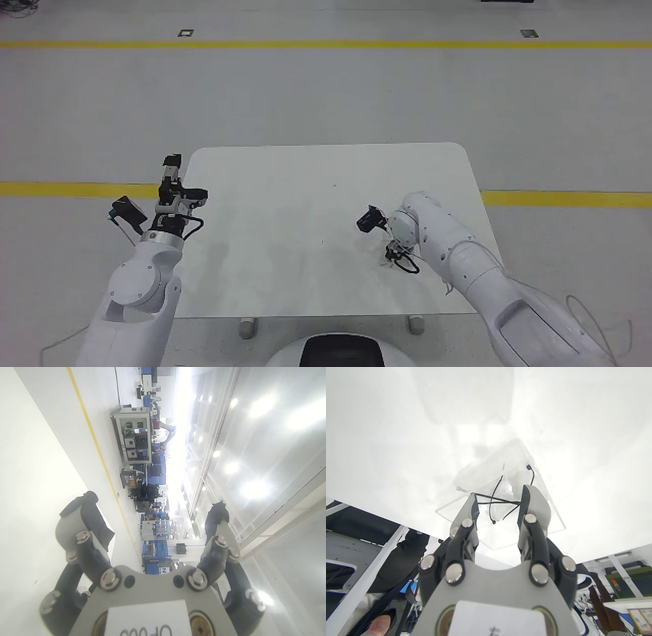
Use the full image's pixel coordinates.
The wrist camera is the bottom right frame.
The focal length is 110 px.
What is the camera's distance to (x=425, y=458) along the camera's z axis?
11.7cm

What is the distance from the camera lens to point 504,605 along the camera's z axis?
48 mm

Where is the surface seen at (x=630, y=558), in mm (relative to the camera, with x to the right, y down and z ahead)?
(2052, 1029, 1761)

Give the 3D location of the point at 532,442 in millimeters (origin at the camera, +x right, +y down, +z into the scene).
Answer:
(31, -47, 106)

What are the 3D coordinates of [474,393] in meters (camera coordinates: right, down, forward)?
(-0.018, -0.074, 0.084)

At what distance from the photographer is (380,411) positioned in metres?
0.092

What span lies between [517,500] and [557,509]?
61mm

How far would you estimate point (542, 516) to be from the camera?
0.087 m

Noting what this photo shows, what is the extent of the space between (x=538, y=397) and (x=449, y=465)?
10.0 cm

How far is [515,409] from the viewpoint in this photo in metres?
0.090

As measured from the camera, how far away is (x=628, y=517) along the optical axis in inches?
6.80

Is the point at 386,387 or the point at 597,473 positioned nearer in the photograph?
the point at 386,387

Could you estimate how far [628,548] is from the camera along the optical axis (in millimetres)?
232

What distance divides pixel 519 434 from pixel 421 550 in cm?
91.4

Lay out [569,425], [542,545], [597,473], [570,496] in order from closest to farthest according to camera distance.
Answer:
[542,545], [569,425], [597,473], [570,496]

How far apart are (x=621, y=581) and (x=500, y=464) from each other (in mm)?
3012

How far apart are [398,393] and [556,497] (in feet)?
0.600

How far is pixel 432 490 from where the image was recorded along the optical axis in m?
0.143

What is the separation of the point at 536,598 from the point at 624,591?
118.35 inches

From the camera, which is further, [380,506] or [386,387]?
[380,506]

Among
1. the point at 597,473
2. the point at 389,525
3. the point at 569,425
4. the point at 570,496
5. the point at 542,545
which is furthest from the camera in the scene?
the point at 389,525

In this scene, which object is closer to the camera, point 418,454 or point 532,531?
point 532,531

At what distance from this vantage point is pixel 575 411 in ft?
0.297
